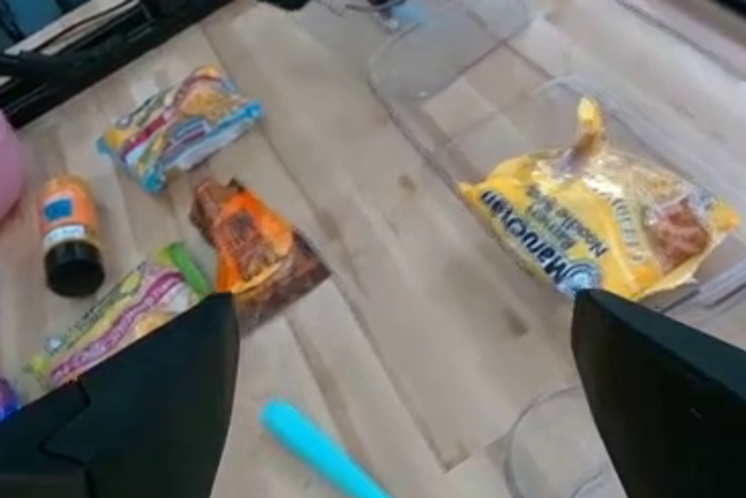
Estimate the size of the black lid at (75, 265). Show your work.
Actual span ~ 4.3 cm
Endpoints: (75, 242), (75, 295)
Span in the image = 295 - 242 = 53 px
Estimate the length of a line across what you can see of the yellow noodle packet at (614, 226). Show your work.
Actual span ~ 12.0 cm
Endpoints: (523, 156), (687, 282)
Span in the image = sqrt((687 - 523)**2 + (282 - 156)**2) = 207 px
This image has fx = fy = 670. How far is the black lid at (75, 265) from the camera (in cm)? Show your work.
Distance = focal length * actual span / span in the image = 670 * 4.3 / 53 = 54.4 cm
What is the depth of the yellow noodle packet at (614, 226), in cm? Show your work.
Distance = focal length * actual span / span in the image = 670 * 12.0 / 207 = 38.8 cm
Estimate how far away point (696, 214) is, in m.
0.368
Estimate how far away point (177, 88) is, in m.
0.606
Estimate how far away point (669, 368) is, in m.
0.086
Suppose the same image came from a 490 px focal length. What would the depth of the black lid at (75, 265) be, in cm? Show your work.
Distance = focal length * actual span / span in the image = 490 * 4.3 / 53 = 39.8 cm
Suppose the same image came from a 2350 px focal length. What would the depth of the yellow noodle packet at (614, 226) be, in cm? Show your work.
Distance = focal length * actual span / span in the image = 2350 * 12.0 / 207 = 136.2 cm
